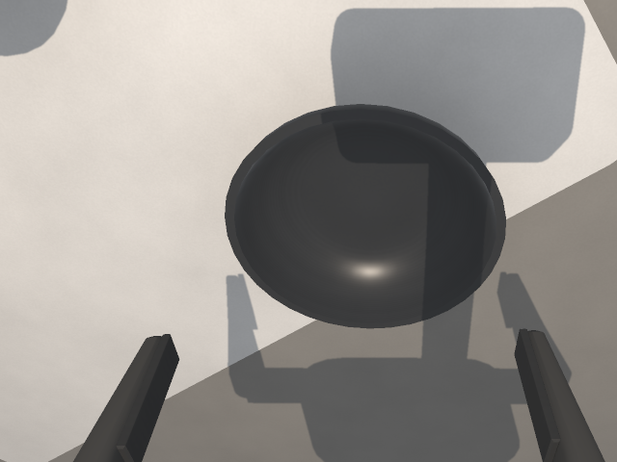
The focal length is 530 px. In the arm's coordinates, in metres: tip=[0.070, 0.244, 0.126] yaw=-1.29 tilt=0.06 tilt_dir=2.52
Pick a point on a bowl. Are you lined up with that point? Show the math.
Bowl: at (365, 217)
Where the gripper would land: (359, 218)
Error right in the picture ≈ 0.002 m
Error up in the picture ≈ 0.000 m
Picture right, in the arm's axes = (cos(yaw), sin(yaw)) = (cos(-1.29), sin(-1.29)) = (0.277, -0.961)
Picture up, in the arm's axes = (-sin(yaw), cos(yaw)) = (0.961, 0.277)
Move = error right × picture right + error up × picture up = 0.002 × (0.277, -0.961) + 0.000 × (0.961, 0.277) = (0.001, -0.002) m
Target = tip + move = (0.070, 0.244) + (0.001, -0.002) = (0.071, 0.242) m
Length of the move = √(0.001² + (-0.002)²) = 0.002 m
Lined up (within 0.02 m)? 0.002 < 0.02, so yes
